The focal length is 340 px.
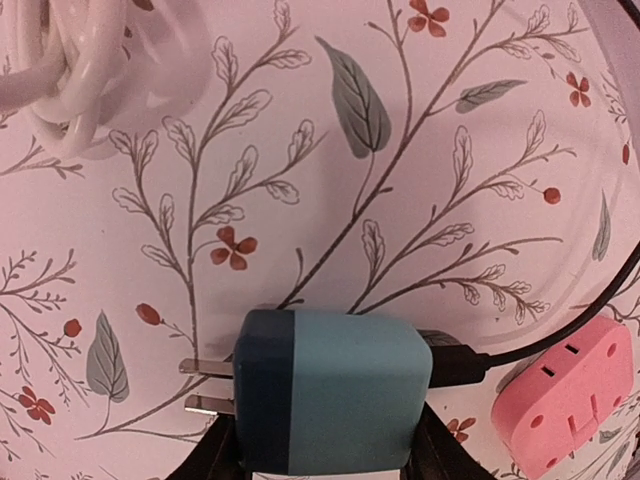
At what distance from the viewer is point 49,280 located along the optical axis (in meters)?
0.084

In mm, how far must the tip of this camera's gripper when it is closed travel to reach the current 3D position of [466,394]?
51

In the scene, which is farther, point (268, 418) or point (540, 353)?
point (540, 353)

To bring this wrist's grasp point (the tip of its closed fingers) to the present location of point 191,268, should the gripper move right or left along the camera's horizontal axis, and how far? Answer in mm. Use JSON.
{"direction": "left", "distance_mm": 37}

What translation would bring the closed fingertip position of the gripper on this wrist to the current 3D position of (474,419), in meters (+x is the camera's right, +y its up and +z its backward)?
(0.056, -0.015, -0.013)

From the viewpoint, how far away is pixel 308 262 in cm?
9.1

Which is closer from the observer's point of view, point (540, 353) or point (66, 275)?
point (66, 275)

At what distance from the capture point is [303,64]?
0.270 ft

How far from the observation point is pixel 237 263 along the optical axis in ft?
0.292

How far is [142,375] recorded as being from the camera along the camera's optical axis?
9.2 centimetres

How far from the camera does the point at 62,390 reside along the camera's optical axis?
9.0 cm

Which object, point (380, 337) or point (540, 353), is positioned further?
point (540, 353)

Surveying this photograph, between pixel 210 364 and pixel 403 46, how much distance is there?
10.7cm

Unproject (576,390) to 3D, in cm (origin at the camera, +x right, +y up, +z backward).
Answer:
(9.3, -5.6, -9.2)

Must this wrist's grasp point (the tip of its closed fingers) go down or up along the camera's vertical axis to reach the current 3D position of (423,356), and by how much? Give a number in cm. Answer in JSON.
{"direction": "up", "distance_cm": 2.5}

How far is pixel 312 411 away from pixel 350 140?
6.8 centimetres

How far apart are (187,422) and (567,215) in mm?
147

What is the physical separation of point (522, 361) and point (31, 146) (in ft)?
0.596

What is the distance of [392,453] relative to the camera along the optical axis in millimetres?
74

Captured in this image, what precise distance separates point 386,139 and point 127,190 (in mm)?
72

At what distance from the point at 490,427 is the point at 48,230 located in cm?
17.1

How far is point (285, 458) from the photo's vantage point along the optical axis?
0.236 ft

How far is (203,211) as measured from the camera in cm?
8.6

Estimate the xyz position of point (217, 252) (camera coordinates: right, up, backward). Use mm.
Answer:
(-28, -4, -88)

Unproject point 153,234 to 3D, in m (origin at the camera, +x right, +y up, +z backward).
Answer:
(-0.046, 0.001, -0.086)
